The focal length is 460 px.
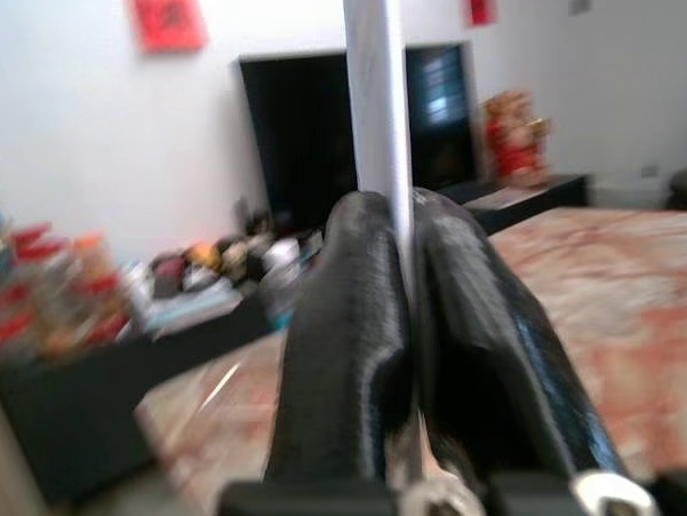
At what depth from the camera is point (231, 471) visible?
14.42 inches

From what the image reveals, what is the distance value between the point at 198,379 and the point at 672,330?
19.32 inches

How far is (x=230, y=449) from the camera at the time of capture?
1.289ft

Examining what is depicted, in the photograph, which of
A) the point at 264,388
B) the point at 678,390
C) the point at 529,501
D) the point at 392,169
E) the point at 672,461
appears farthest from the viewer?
the point at 264,388

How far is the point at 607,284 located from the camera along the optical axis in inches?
21.71

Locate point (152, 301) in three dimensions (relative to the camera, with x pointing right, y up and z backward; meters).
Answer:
(-0.464, -0.105, -1.123)

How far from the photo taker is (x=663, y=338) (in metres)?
0.43

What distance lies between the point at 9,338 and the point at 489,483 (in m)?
1.20

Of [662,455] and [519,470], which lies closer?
[519,470]

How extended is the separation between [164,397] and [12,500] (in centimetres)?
65.9

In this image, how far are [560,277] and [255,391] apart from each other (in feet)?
1.34

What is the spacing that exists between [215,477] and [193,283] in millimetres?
852

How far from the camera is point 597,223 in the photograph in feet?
2.64

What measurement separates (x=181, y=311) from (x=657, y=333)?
37.18 inches

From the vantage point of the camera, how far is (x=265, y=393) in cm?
46.9

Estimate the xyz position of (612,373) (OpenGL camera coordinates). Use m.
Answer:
(0.229, -0.098, -0.391)

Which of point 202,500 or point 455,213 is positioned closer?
point 455,213

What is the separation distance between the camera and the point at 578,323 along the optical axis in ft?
1.57

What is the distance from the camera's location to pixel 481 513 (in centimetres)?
5.9

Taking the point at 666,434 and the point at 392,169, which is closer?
the point at 392,169

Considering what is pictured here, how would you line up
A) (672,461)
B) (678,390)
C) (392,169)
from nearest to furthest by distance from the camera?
(392,169)
(672,461)
(678,390)

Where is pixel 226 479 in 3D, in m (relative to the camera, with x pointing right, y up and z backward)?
(-0.090, -0.170, -0.358)

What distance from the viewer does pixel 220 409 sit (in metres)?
0.46
